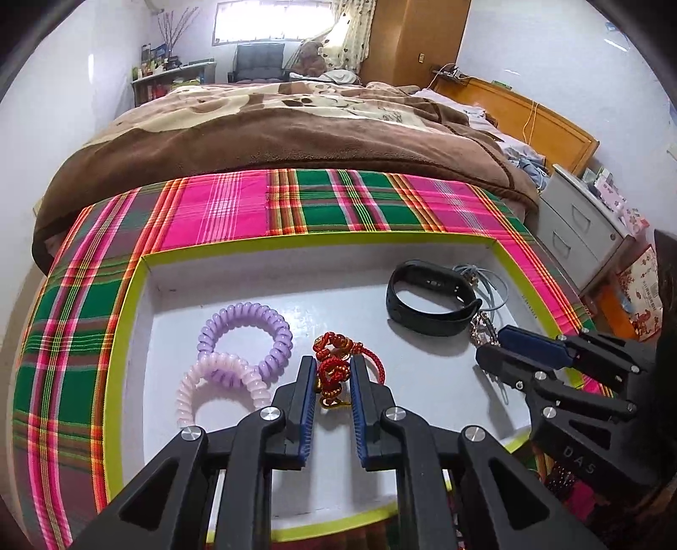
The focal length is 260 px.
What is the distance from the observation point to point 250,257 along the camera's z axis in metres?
0.156

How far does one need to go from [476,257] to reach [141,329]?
0.259 m

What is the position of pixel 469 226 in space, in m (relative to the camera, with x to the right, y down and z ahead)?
(0.154, -0.081, 0.265)

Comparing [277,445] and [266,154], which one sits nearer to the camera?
[277,445]

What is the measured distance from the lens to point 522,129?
3.242 feet

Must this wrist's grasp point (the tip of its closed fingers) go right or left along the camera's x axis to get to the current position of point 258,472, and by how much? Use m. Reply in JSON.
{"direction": "left", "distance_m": 0.020}

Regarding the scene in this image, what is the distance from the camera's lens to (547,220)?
0.739 m

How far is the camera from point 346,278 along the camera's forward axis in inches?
7.07

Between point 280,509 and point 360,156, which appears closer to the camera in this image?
point 280,509

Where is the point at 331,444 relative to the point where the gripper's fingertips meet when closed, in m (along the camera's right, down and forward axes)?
(-0.002, 0.038, -0.016)

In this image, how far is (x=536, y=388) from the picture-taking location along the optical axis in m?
0.094

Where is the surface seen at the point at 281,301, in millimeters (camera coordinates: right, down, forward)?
(-35, 4, 162)

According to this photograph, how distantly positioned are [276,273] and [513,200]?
35.63 inches

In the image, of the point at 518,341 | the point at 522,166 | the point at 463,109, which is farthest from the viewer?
the point at 463,109

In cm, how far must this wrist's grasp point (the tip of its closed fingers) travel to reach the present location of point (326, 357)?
0.6

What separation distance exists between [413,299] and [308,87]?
4.239 ft

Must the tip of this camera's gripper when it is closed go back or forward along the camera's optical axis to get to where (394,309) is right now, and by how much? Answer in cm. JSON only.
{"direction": "forward", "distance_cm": 3.1}

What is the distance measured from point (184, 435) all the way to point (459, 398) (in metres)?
0.145

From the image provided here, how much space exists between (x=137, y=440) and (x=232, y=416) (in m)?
0.057

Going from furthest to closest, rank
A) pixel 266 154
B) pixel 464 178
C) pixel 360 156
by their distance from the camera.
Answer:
pixel 464 178 → pixel 360 156 → pixel 266 154

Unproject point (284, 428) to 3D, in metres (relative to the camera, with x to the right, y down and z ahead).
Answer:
(-0.017, 0.044, 0.077)

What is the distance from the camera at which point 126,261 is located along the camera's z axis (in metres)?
0.165

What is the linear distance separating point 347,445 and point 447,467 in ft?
0.209

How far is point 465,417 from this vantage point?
0.130 metres

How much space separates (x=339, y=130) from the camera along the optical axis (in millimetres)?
600

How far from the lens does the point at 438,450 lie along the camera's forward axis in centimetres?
6.5

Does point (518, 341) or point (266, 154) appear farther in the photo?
point (266, 154)
